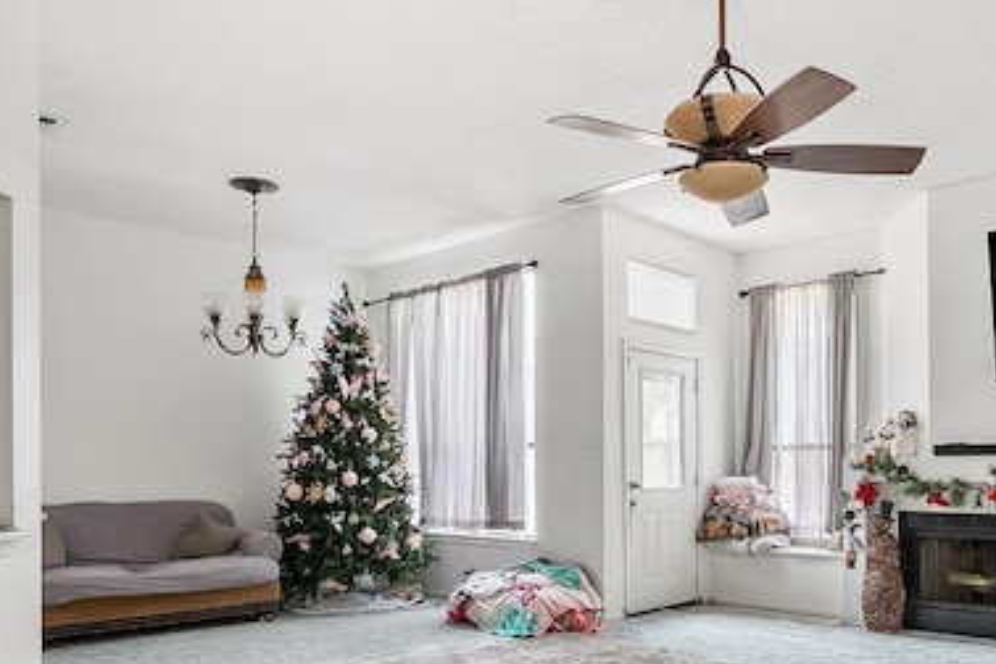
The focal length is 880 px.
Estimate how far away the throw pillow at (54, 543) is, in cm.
581.1
